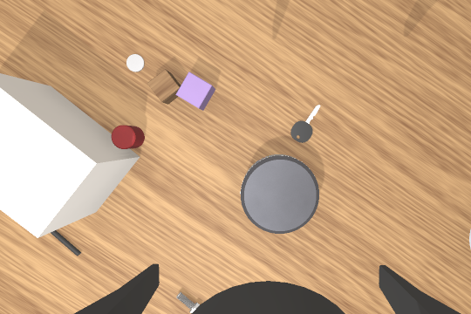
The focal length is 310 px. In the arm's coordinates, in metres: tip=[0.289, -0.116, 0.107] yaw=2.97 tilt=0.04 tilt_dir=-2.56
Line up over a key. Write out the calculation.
Key: pixel (303, 128)
Spot straight below the gripper: (264, 199)
Gap right in the image ≈ 0.047 m
Gap up in the image ≈ 0.075 m
Image right, in the arm's axes = (cos(yaw), sin(yaw)) = (cos(2.97), sin(2.97)) = (-0.985, 0.171)
Image up, in the arm's axes = (-sin(yaw), cos(yaw)) = (-0.171, -0.985)
Move = gap right × image right + gap up × image up = 0.047 × (-0.985, 0.171) + 0.075 × (-0.171, -0.985) = (-0.059, -0.066) m
Target = tip + move = (0.289, -0.116) + (-0.059, -0.066) = (0.230, -0.182) m
Distance to move = √((-0.059)² + (-0.066)²) = 0.089 m
Already lined up (within 0.02 m)? 0.089 ≥ 0.02, so no
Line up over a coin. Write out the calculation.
Coin: pixel (135, 63)
Spot straight below the gripper: (264, 199)
Gap right in the image ≈ -0.145 m
Gap up in the image ≈ 0.148 m
Image right, in the arm's axes = (cos(yaw), sin(yaw)) = (cos(2.97), sin(2.97)) = (-0.985, 0.171)
Image up, in the arm's axes = (-sin(yaw), cos(yaw)) = (-0.171, -0.985)
Move = gap right × image right + gap up × image up = -0.145 × (-0.985, 0.171) + 0.148 × (-0.171, -0.985) = (0.118, -0.171) m
Target = tip + move = (0.289, -0.116) + (0.118, -0.171) = (0.407, -0.287) m
Distance to move = √(0.118² + (-0.171)²) = 0.208 m
Already lined up (within 0.02 m)? 0.208 ≥ 0.02, so no
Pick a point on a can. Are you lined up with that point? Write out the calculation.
Can: pixel (279, 194)
Spot straight below the gripper: (264, 199)
Gap right in the image ≈ 0.016 m
Gap up in the image ≈ 0.005 m
Image right, in the arm's axes = (cos(yaw), sin(yaw)) = (cos(2.97), sin(2.97)) = (-0.985, 0.171)
Image up, in the arm's axes = (-sin(yaw), cos(yaw)) = (-0.171, -0.985)
Move = gap right × image right + gap up × image up = 0.016 × (-0.985, 0.171) + 0.005 × (-0.171, -0.985) = (-0.017, -0.002) m
Target = tip + move = (0.289, -0.116) + (-0.017, -0.002) = (0.272, -0.118) m
Distance to move = √((-0.017)² + (-0.002)²) = 0.017 m
Lined up (within 0.02 m)? 0.017 < 0.02, so yes
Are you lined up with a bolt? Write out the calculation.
Bolt: pixel (187, 302)
Spot straight below the gripper: (264, 199)
Gap right in the image ≈ -0.089 m
Gap up in the image ≈ -0.127 m
Image right, in the arm's axes = (cos(yaw), sin(yaw)) = (cos(2.97), sin(2.97)) = (-0.985, 0.171)
Image up, in the arm's axes = (-sin(yaw), cos(yaw)) = (-0.171, -0.985)
Move = gap right × image right + gap up × image up = -0.089 × (-0.985, 0.171) + (-0.127) × (-0.171, -0.985) = (0.109, 0.110) m
Target = tip + move = (0.289, -0.116) + (0.109, 0.110) = (0.398, -0.006) m
Distance to move = √(0.109² + 0.110²) = 0.155 m
Lined up (within 0.02 m)? 0.155 ≥ 0.02, so no
